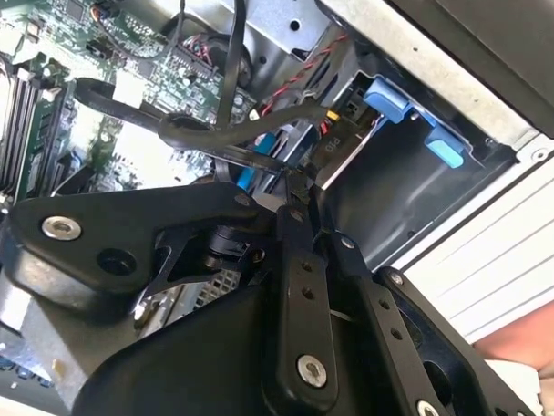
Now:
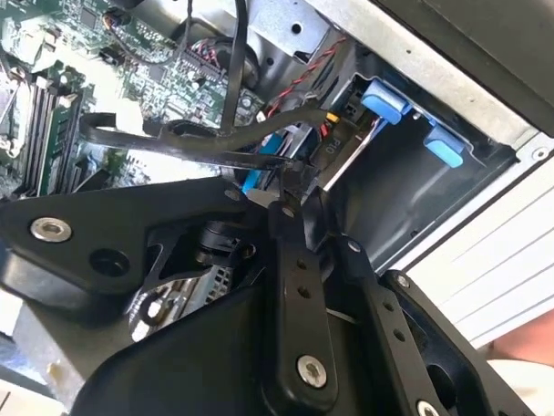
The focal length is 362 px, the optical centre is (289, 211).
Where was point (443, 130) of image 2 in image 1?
[443, 130]
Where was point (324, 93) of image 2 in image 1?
[322, 92]
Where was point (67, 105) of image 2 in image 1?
[51, 99]
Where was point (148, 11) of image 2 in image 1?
[138, 4]
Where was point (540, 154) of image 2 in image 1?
[540, 155]
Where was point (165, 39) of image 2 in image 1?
[155, 34]
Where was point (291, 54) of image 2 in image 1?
[288, 51]
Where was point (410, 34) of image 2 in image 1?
[417, 31]
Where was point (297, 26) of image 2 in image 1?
[295, 23]
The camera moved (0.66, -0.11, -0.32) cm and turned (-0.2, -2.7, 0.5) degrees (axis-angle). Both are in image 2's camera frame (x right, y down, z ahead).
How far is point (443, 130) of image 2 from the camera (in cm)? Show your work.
Match in image 1: (443, 130)
Lens distortion: small
Corrected for the turn = (443, 130) rotated by (0.2, 2.7, -0.5) degrees = (463, 125)
Disparity in x = 463 − 443 = 20 px
Pixels from centre = 463 − 289 = 174 px
Depth = (focal length × move right − pixels from centre × move ahead) / disparity = (362 × 0.66 − 174 × (-0.32)) / 20 = (238.92 − (-55.68)) / 20 = 294.6 / 20 = 14.7 cm
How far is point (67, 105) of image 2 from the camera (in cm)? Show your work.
Match in image 1: (51, 99)
Lens distortion: small
Corrected for the turn = (51, 99) rotated by (0.2, 2.7, -0.5) degrees = (74, 103)
Disparity in x = 74 − 67 = 7 px, too small to triangulate
Depth ≈ 29.0 cm
